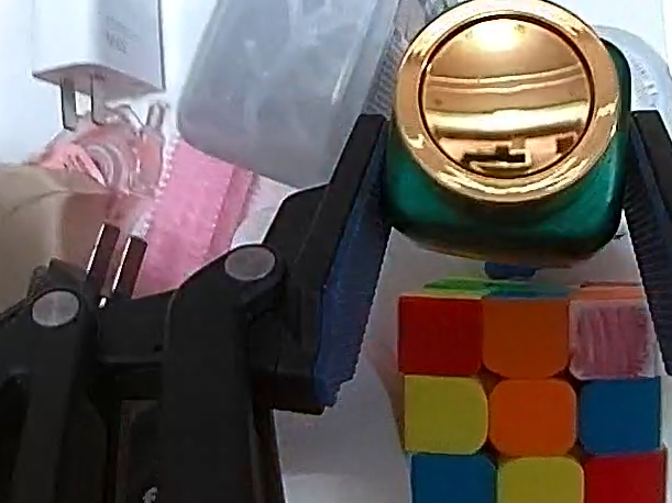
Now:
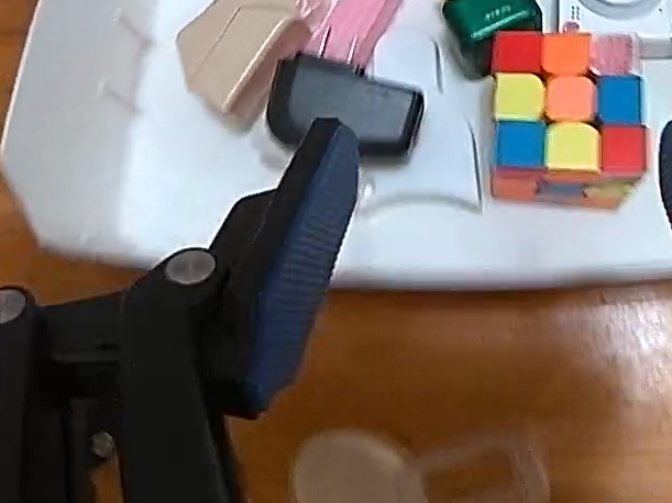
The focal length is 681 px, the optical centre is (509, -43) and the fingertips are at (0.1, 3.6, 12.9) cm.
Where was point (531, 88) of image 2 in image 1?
[466, 399]
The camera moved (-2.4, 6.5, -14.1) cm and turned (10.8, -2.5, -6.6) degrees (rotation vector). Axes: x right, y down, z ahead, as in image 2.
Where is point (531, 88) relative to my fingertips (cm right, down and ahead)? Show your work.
In image 1: (466, 399)
Lens distortion: too large to triangulate
Depth: about 23.8 cm
Right of the camera = (x - centre x) * depth / focal length = (531 - 509) * 23.8 / 681 = 0.8 cm
Down from the camera = (y - centre y) * depth / focal length = (88 - (-43)) * 23.8 / 681 = 4.6 cm
Offset = (right, down, depth) - fingertips = (0.8, 4.6, 23.8) - (0.1, 3.6, 12.9) = (0.7, 1.0, 10.9) cm
Between the fingers? no
